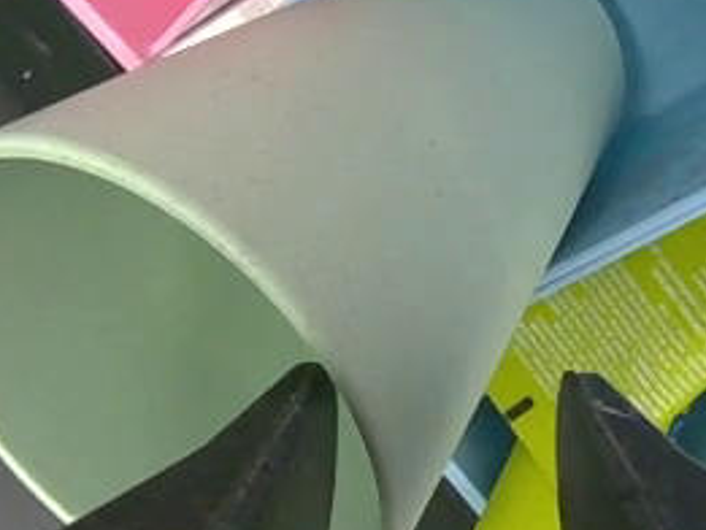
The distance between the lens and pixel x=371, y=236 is 138mm.
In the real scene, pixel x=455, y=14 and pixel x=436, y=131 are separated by 41mm, point to point.
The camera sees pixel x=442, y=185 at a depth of 154mm.
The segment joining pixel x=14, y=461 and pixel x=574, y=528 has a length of 94mm.
